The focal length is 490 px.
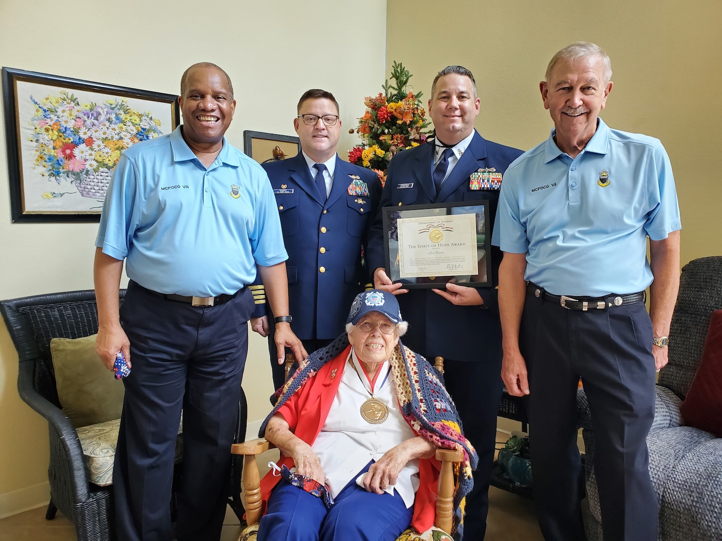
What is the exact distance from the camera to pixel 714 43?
8.14 ft

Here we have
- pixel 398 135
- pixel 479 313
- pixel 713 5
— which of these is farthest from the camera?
pixel 398 135

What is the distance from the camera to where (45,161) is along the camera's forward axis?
2.42 meters

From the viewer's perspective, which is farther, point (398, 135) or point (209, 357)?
point (398, 135)

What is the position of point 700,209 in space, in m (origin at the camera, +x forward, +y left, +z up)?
(2.58, -1.78, 0.32)

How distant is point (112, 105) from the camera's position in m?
2.61

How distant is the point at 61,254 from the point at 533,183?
2.31m

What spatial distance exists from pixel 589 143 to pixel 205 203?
4.25 feet

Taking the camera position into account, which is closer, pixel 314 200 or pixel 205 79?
pixel 205 79

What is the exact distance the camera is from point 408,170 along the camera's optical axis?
207 cm

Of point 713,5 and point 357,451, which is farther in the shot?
point 713,5

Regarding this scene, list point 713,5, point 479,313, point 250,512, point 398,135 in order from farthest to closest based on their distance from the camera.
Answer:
point 398,135 → point 713,5 → point 479,313 → point 250,512

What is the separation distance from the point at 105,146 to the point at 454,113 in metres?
1.85

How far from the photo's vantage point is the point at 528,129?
323cm

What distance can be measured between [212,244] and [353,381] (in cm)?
71

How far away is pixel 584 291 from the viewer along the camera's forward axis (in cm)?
154

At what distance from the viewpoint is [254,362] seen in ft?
11.2

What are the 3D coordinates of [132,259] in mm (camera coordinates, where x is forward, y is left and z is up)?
(1730, 804, 40)

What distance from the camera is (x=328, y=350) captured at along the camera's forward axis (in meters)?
1.91

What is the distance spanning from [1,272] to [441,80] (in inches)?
87.5

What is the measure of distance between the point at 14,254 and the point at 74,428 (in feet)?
3.02

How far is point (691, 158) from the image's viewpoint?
2586mm

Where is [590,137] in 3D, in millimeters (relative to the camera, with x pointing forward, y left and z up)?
(1604, -751, 435)
